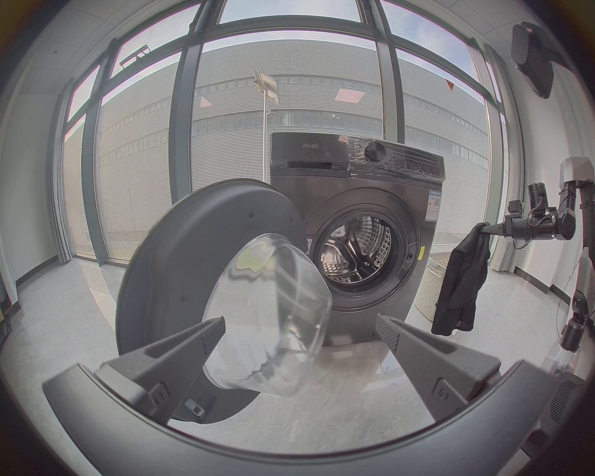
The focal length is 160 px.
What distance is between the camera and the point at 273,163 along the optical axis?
410 millimetres

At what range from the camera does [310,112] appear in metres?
0.911

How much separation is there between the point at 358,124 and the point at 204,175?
1147mm

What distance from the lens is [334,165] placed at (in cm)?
41.6

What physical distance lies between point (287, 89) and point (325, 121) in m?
0.361

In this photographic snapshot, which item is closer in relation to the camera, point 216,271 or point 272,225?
point 216,271

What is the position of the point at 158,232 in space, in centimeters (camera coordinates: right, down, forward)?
(-12.7, -0.5, 11.9)

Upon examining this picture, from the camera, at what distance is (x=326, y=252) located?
829 millimetres

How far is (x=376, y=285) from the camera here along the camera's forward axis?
56.1 centimetres

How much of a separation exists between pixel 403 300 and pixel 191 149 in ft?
5.177

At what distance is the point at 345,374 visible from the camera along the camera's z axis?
0.524m

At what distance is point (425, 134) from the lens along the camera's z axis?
2.882 feet

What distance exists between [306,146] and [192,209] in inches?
14.40

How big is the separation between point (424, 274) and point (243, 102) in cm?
164.6

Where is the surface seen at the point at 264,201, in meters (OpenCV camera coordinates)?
(-0.049, -0.054, 0.236)

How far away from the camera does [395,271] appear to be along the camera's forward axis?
0.541 m

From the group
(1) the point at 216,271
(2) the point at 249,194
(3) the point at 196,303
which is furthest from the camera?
(2) the point at 249,194

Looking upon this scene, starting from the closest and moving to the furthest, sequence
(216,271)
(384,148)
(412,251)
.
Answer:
(216,271) < (384,148) < (412,251)

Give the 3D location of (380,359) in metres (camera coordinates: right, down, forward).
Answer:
(0.377, 0.551, 0.575)

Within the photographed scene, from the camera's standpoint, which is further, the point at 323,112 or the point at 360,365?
the point at 323,112

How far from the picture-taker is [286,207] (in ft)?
1.003

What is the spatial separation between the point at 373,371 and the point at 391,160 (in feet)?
2.647

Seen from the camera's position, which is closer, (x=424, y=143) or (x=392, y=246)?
(x=392, y=246)
